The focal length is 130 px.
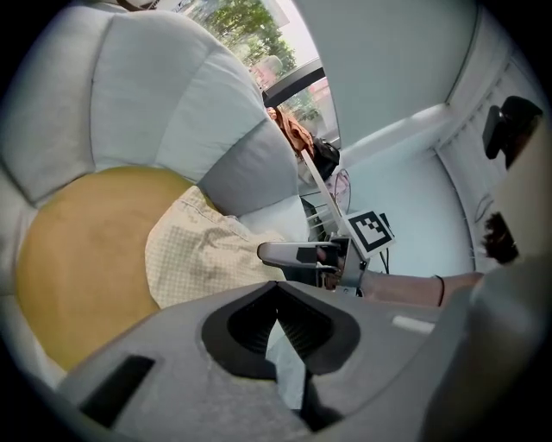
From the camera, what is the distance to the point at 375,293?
0.472 feet

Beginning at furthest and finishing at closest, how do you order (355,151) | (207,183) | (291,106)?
(355,151)
(291,106)
(207,183)

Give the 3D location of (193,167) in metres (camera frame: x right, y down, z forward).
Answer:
(-0.203, -0.121, 0.277)

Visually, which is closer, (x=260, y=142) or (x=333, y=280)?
(x=333, y=280)

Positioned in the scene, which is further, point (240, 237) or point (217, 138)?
point (217, 138)

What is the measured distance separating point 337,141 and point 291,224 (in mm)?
1391

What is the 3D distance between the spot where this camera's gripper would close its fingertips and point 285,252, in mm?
70

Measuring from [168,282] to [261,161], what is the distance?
32.7 centimetres

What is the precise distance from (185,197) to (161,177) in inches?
4.30

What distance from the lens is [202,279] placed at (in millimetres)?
156

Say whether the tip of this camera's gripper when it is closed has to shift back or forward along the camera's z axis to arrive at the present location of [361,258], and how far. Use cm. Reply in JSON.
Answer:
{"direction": "forward", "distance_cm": 3.4}

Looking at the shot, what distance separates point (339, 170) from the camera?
4.094 ft

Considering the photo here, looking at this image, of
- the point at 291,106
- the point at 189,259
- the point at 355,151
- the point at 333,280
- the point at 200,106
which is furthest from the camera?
the point at 355,151

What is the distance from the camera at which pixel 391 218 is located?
180.3 centimetres

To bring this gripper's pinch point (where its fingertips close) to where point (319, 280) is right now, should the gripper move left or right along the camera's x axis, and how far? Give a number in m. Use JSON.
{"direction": "right", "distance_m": 0.058}

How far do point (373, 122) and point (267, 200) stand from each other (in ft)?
4.663

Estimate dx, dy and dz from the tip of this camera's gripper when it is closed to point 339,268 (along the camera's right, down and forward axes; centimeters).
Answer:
(7.9, 1.7, 5.4)

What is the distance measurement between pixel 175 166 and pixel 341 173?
133.8 cm

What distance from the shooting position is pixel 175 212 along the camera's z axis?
167 mm

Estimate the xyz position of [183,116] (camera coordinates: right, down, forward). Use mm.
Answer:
(-202, -218, 204)

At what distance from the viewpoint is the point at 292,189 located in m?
0.432

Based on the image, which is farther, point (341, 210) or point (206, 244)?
point (341, 210)

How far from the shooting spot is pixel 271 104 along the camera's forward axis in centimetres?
64.7

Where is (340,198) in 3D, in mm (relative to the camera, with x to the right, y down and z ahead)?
(714, -205, 1369)

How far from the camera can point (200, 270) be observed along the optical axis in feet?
0.516

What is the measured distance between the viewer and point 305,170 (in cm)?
105.1

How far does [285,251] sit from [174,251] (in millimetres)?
150
